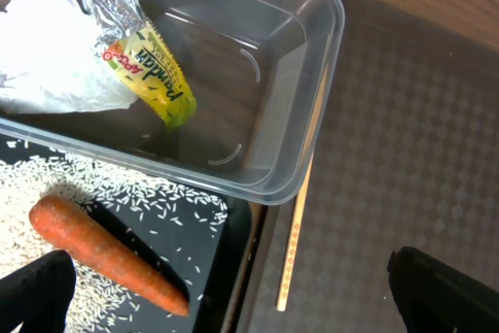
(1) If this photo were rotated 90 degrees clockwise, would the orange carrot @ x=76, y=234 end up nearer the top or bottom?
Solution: top
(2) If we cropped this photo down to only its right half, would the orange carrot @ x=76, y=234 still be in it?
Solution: no
